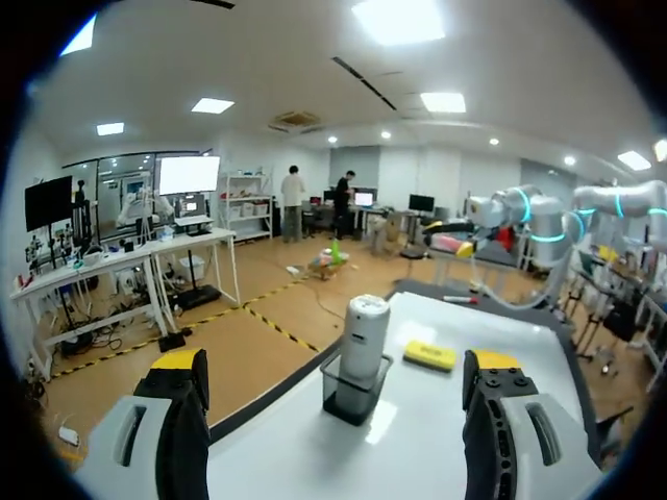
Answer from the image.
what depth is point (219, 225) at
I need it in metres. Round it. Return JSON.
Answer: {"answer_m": 4.30}
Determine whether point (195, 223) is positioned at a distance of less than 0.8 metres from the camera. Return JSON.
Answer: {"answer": false}
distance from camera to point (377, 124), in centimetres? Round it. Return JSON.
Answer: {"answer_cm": 359}
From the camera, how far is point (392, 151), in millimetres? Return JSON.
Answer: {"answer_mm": 4631}
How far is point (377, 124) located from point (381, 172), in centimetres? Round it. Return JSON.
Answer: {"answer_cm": 141}
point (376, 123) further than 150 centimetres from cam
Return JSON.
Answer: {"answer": true}
